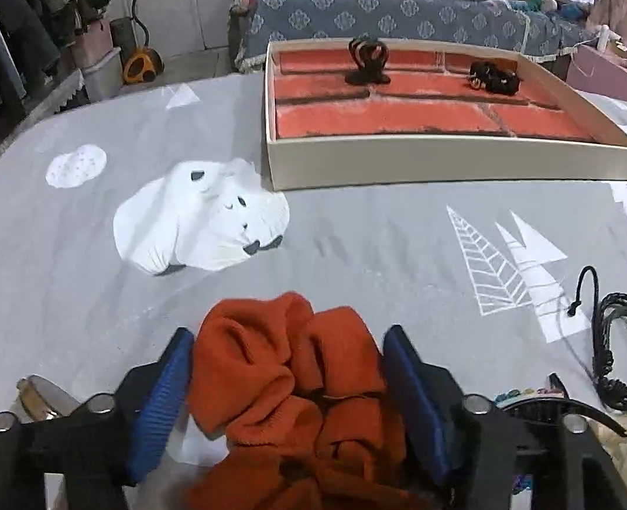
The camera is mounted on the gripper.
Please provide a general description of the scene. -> A gripper with blue-faced jaws is positioned around a bunched rust-orange fabric item above a surface covered in grey cloth with white printed motifs. A shallow tray holding two dark items stands towards the back, and a coiled black cord lies on the right. The background shows a cluttered room with a blue patterned cloth and a yellow and black object on the floor.
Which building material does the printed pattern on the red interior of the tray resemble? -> Brick
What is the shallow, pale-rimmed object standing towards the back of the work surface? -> It is a shallow open box or tray.
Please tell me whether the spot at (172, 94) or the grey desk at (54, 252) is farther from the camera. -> spot at (172, 94)
